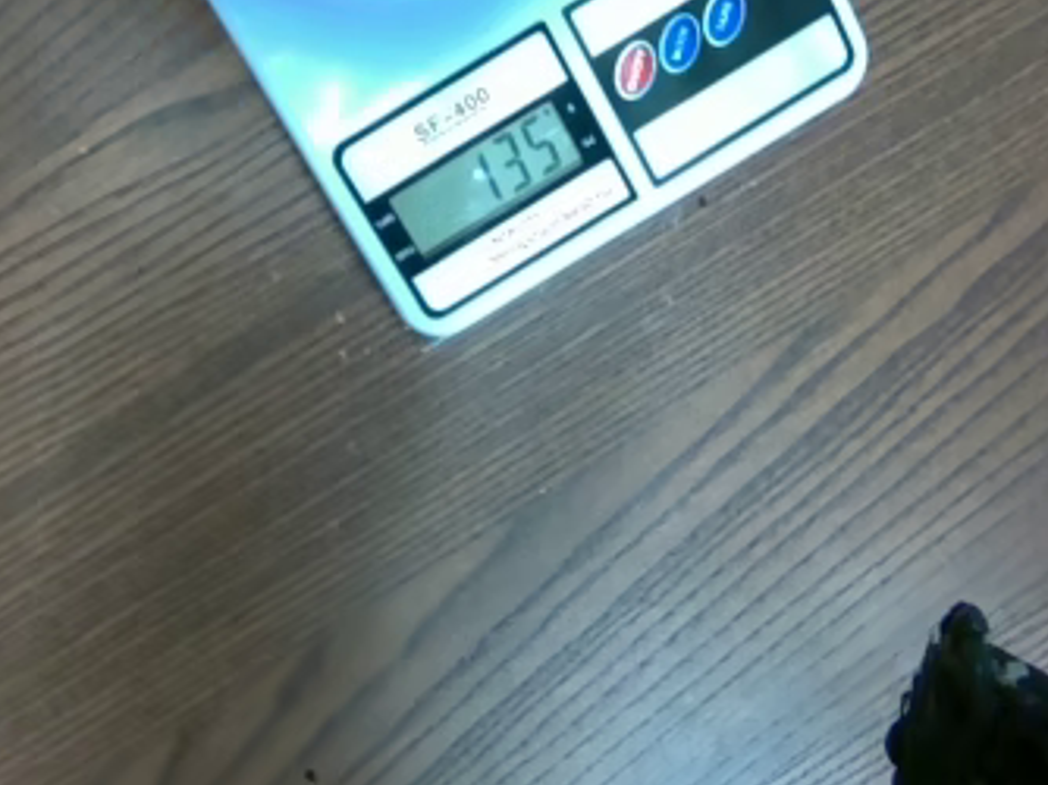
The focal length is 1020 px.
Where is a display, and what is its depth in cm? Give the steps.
Pixel: (506, 167)
Edge pixels: (405, 230), (568, 130)
Apparent size = sqrt((568 - 405)**2 + (230 - 130)**2) = 191 px
True size ~ 5.3 cm
Depth = focal length * true size / apparent size = 1020 * 5.3 / 191 = 28.3 cm
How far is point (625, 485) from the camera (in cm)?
31.4
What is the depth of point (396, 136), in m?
0.278
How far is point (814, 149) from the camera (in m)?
0.307
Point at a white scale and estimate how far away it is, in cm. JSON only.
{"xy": [519, 98], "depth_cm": 28.0}
